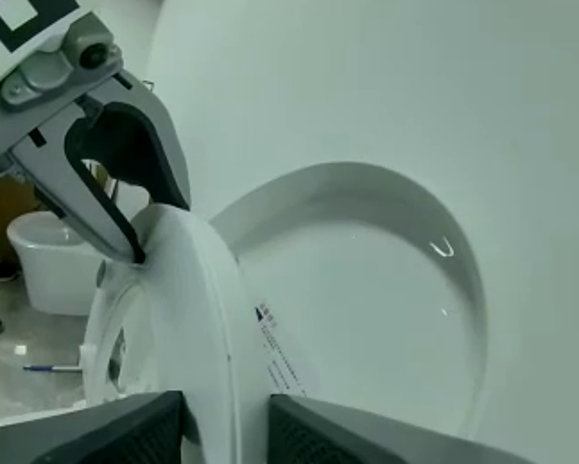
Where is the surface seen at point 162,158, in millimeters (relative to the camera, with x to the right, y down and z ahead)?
(-83, -51, 167)

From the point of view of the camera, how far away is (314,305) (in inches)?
9.98

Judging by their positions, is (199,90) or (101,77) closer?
(101,77)

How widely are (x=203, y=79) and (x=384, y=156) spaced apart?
817 millimetres

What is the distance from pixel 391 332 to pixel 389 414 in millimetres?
63

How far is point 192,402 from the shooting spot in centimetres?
9.2

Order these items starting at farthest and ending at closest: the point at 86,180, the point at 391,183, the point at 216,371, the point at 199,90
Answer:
the point at 199,90 → the point at 391,183 → the point at 86,180 → the point at 216,371

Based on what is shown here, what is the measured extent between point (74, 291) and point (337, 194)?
123.9 cm

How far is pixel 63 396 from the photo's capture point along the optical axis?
65.7 cm

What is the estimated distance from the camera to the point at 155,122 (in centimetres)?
16.5

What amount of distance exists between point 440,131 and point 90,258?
3.876 feet

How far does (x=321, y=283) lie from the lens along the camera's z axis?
256mm

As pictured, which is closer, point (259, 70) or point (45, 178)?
point (45, 178)

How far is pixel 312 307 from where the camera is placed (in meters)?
0.255

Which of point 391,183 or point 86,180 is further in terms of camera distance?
point 391,183

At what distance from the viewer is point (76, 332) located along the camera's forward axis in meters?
0.930

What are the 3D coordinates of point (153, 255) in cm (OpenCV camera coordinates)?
(-7.4, 1.2, 13.6)

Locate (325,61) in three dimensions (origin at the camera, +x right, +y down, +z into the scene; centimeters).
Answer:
(6.1, -26.0, 39.3)

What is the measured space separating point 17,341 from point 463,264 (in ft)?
4.712

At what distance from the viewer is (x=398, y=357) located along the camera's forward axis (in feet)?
0.627

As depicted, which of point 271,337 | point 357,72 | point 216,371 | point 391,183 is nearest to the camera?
point 216,371

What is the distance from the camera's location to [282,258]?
296 mm
